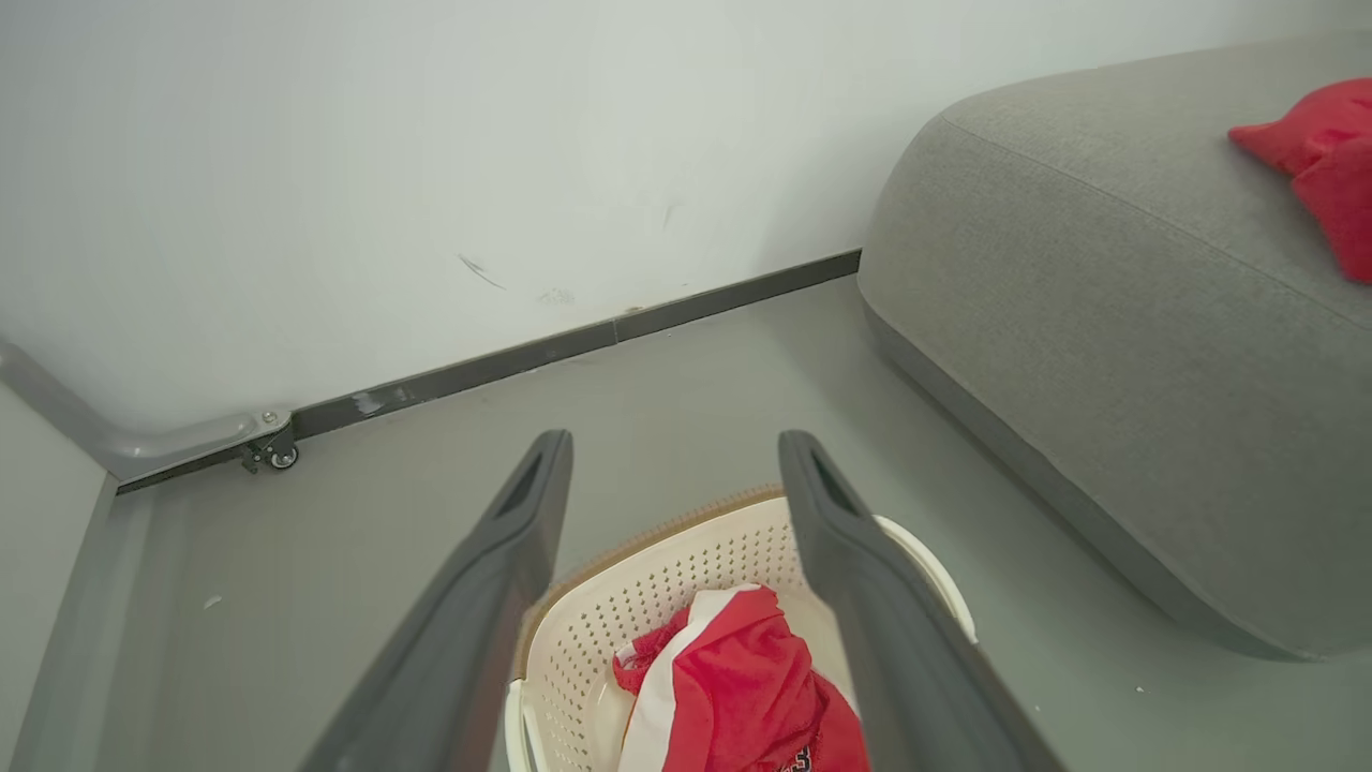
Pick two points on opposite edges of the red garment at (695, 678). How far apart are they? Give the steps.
Actual size ≈ 18.1 cm
Endpoints: (616, 678), (822, 678)
Size in pixels = 822 - 616 = 206 px
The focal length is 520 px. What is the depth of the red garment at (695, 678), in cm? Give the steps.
Depth = focal length * actual size / size in pixels = 520 * 18.1 / 206 = 45.7 cm
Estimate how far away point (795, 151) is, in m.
0.733
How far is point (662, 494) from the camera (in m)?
0.646
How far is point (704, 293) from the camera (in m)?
0.845
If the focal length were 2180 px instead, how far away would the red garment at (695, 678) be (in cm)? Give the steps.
Depth = focal length * actual size / size in pixels = 2180 * 18.1 / 206 = 191.5 cm
